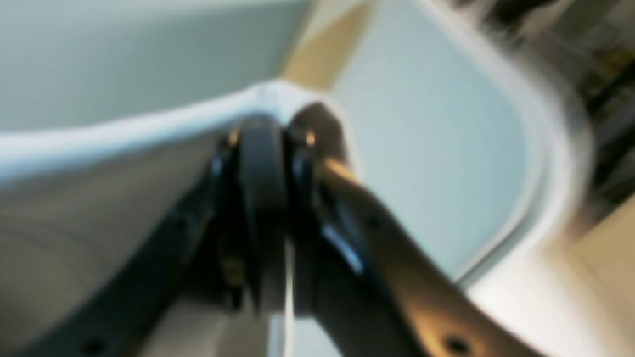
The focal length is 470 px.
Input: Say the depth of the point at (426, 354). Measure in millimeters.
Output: 57 millimeters.
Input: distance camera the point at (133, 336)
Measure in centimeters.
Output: 5.7 centimeters.
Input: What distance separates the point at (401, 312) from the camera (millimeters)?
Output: 63 millimeters.
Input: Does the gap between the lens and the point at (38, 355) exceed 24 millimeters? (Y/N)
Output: Y.
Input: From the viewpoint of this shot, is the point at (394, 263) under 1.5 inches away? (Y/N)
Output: N.
